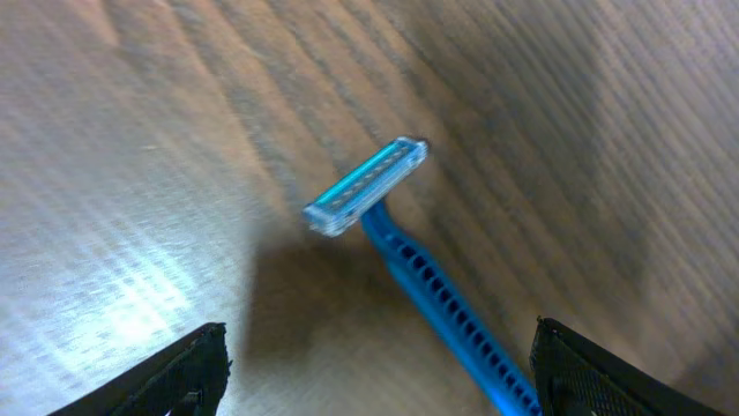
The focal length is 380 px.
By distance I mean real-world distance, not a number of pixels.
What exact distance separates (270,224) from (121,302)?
0.158 feet

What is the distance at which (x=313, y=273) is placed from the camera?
0.386ft

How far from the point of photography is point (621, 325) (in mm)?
135

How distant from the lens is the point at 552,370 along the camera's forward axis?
0.080 metres

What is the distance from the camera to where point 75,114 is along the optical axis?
10.7 cm

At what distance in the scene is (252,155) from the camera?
0.115 meters

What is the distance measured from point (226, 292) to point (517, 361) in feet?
0.325

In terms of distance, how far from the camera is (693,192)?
140 millimetres

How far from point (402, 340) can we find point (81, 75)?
0.411ft

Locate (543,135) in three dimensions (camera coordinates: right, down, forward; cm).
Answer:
(6.0, -2.5, 13.0)

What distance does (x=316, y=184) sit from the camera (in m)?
0.118

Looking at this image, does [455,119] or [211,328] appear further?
[455,119]

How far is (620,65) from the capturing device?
0.135 m

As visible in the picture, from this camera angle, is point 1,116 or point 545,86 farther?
point 545,86

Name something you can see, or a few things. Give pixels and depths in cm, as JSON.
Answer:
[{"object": "razor", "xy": [397, 250], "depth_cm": 11.5}]

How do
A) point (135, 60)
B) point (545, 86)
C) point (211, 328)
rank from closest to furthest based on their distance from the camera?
point (211, 328) < point (135, 60) < point (545, 86)

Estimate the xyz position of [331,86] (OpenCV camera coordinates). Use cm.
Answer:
(-1.3, -3.9, 11.9)

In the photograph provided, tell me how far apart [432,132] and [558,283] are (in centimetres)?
6.9
